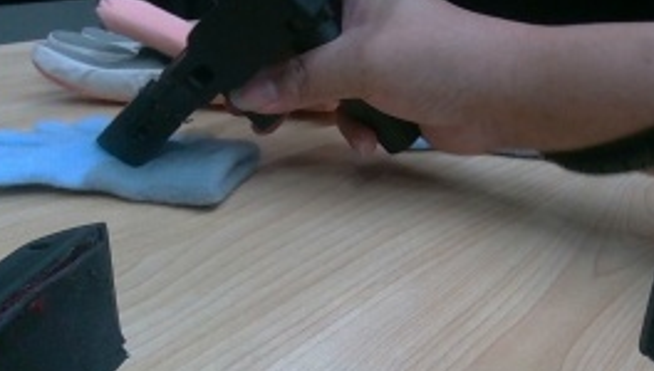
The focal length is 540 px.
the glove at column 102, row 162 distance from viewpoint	10.2 in
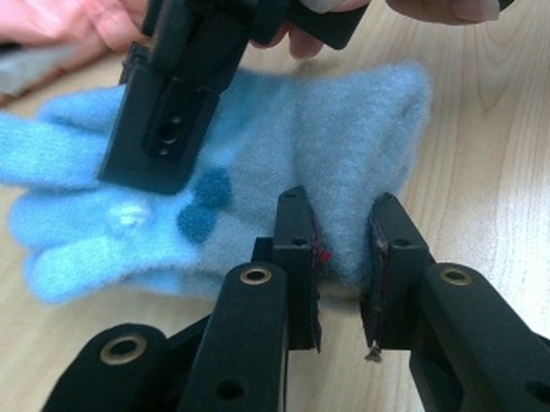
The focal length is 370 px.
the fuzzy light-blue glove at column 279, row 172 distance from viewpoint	4.1 in
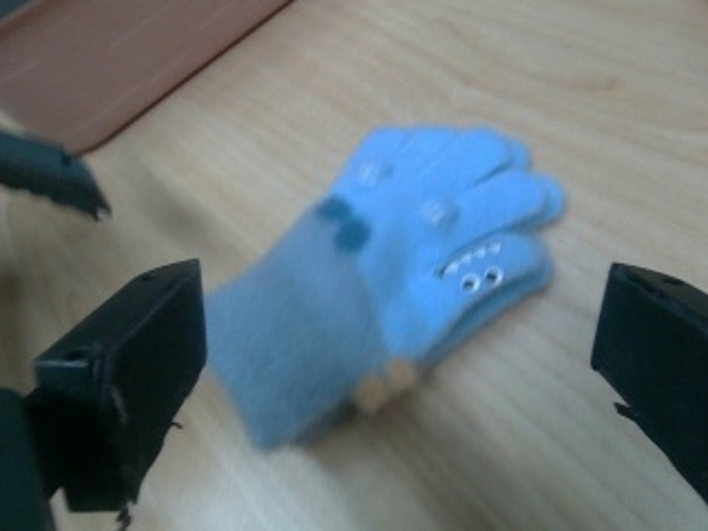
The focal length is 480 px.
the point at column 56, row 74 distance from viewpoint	8.8 in
